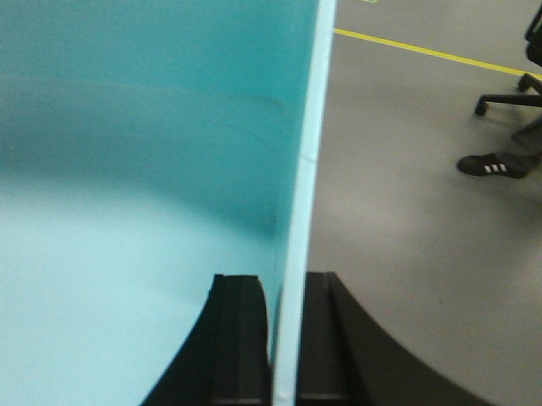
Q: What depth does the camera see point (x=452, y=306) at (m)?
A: 1.30
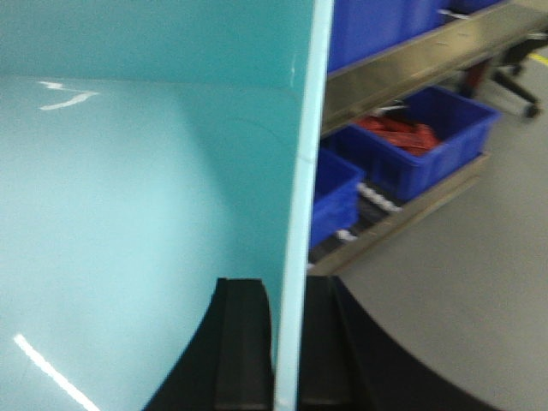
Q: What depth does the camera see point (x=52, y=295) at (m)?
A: 0.20
